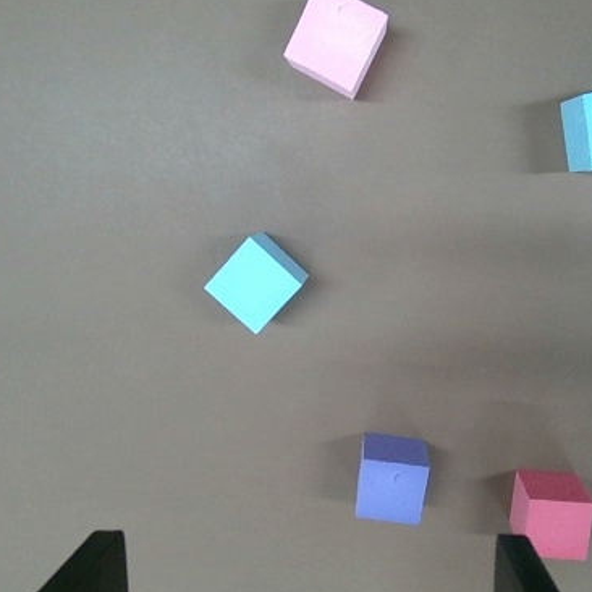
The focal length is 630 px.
Input: For the purple cube @ x=397, y=465 to end up at the light blue block @ x=256, y=282, does it shift right or left?
Output: Left
Input: Is 20 cm of forward travel too little to carry the fingertips to the point where they line up with the light blue block @ x=256, y=282? (yes/no)
Output: Yes
Input: In the image, does the light blue block @ x=256, y=282 appear up or down from the purple cube @ x=397, y=465?
Output: Up
Input: To get the pink block @ x=338, y=34 to the purple cube @ x=397, y=465, which way does it have to go in the frame: down or up?
Output: Down
